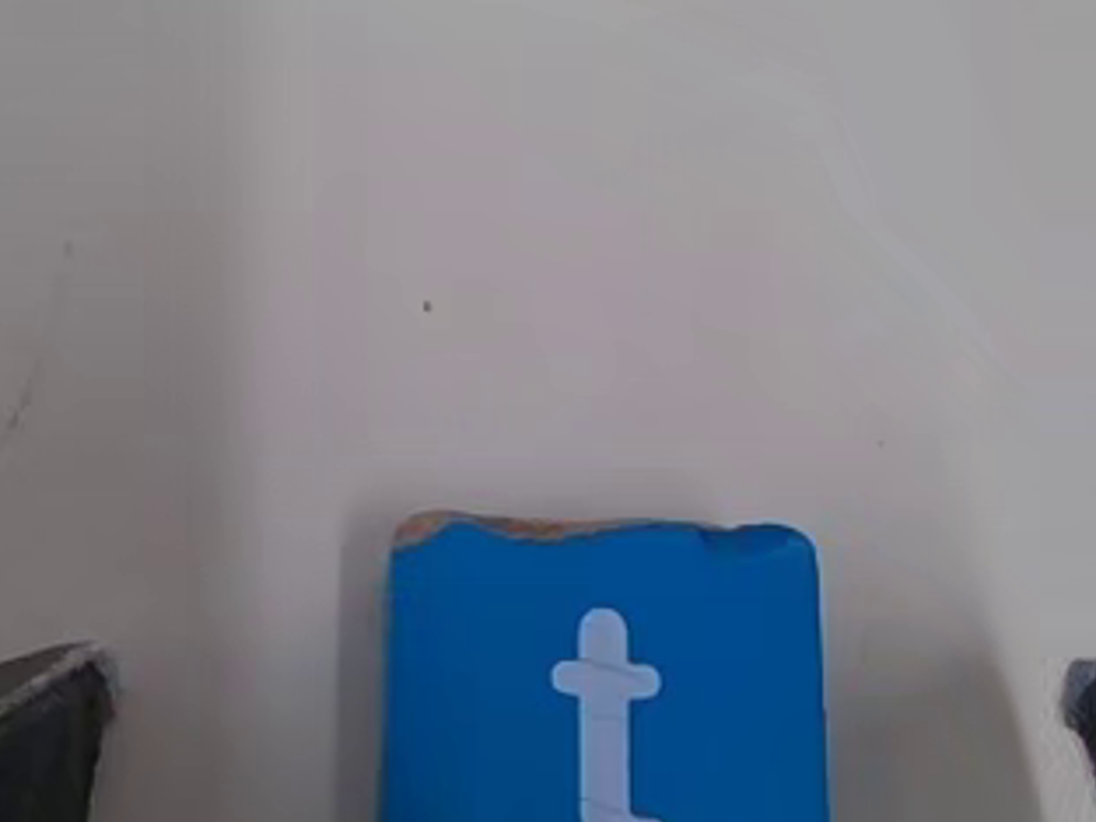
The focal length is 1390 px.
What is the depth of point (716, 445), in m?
0.11
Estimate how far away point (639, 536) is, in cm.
10.2
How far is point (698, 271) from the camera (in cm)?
11.8
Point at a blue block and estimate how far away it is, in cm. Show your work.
Location: (604, 697)
Edges: (387, 731), (824, 745)
Span in pixels = sqrt((824 - 387)^2 + (745 - 731)^2) = 437 px
Actual span: about 3.1 cm
Depth = focal length * actual span / span in pixels = 1390 * 3.1 / 437 = 9.9 cm
